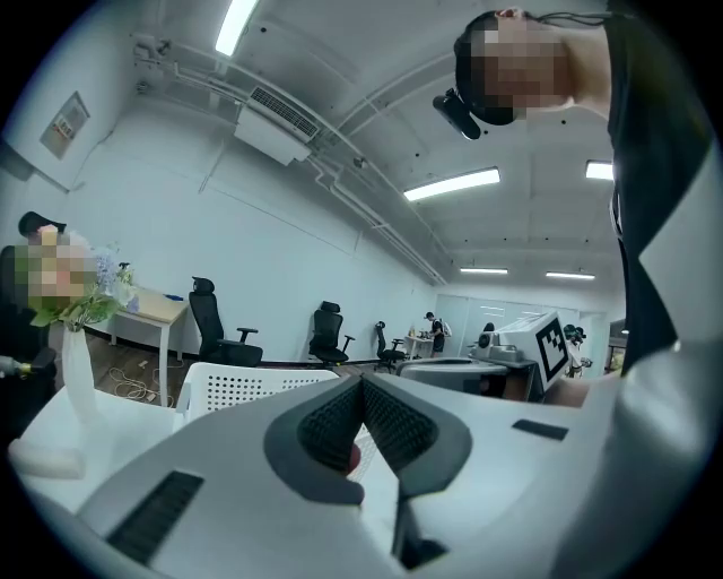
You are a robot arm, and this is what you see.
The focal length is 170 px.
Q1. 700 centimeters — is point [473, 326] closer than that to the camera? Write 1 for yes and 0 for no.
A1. 1

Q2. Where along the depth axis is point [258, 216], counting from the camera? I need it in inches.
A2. 81.6 inches

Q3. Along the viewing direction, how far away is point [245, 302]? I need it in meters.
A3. 2.067 meters

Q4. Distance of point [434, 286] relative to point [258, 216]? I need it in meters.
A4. 5.740 meters

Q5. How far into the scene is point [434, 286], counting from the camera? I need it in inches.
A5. 235.0 inches

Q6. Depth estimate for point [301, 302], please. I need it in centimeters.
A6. 263.3 centimeters

